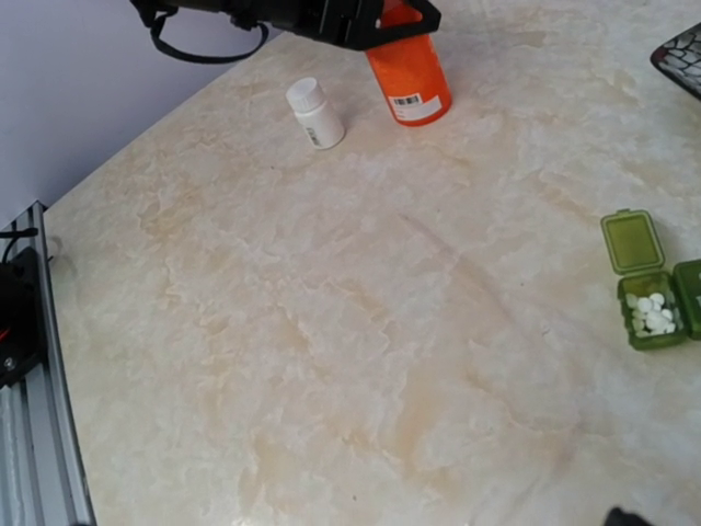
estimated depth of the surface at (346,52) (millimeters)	595
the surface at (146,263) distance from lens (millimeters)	495
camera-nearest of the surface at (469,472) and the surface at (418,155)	surface at (469,472)
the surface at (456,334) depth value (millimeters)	321
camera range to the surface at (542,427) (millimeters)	266
